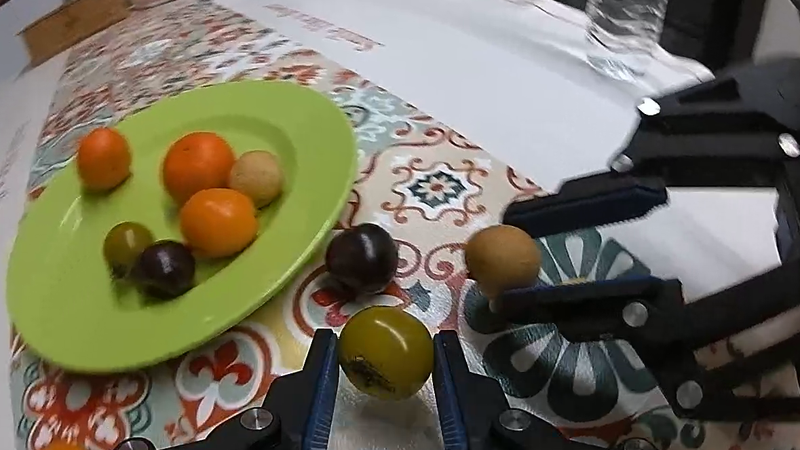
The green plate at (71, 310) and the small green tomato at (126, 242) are 5 centimeters apart.
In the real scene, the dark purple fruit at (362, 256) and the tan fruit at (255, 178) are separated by 7 centimeters, point to point.
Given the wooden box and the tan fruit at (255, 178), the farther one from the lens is the wooden box.
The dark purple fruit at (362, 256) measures 3 centimeters across.
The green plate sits 16 centimeters from the camera.
